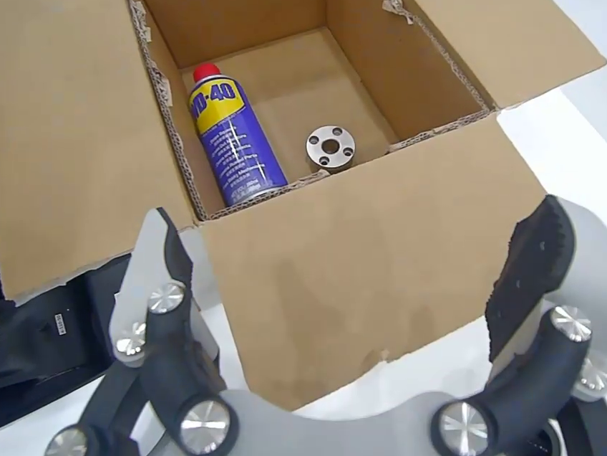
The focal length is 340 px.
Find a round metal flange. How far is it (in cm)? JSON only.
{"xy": [331, 146], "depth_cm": 40.5}
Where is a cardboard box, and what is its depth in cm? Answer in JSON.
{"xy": [379, 17], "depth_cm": 36.1}
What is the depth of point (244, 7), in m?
0.416
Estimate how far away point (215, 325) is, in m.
0.343
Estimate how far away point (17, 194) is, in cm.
21.0
